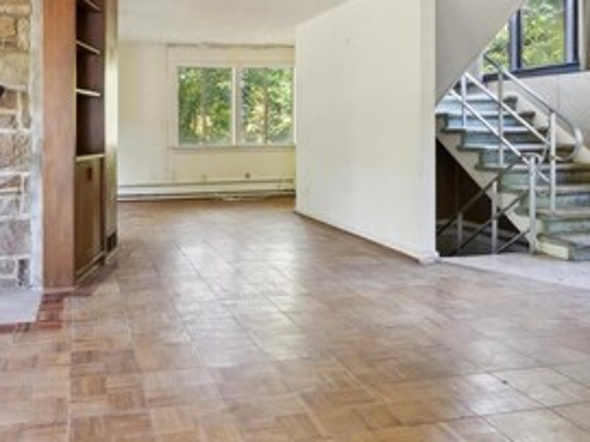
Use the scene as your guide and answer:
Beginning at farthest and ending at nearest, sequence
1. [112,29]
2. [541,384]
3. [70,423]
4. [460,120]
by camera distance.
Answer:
1. [460,120]
2. [112,29]
3. [541,384]
4. [70,423]

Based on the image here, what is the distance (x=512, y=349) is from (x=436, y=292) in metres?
0.94

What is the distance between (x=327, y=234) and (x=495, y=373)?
326 centimetres

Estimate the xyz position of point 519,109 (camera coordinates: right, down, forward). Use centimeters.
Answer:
(260, -141, 708)

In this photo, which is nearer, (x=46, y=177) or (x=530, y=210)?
(x=46, y=177)

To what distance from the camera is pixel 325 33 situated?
6.25m

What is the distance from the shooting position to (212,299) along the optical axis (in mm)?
3657

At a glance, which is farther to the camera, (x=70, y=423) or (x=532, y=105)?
(x=532, y=105)

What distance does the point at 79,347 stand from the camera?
2.76 metres

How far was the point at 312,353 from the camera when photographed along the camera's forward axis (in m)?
2.91

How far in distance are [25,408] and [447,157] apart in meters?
5.93

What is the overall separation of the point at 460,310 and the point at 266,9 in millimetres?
3740

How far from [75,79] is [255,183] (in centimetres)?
541

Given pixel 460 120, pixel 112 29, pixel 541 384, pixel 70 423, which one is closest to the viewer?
pixel 70 423

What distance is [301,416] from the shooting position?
7.56ft

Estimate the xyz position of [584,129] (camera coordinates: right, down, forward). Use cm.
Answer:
(296, -105, 639)

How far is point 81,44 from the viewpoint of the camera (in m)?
3.75

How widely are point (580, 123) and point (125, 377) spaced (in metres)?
5.73

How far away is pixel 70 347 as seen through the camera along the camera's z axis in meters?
2.75

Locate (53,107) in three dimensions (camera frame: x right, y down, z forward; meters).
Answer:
(-1.63, -0.75, 3.35)

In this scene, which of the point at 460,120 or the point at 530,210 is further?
the point at 460,120

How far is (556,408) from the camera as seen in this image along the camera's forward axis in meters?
2.56

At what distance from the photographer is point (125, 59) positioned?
7705 millimetres
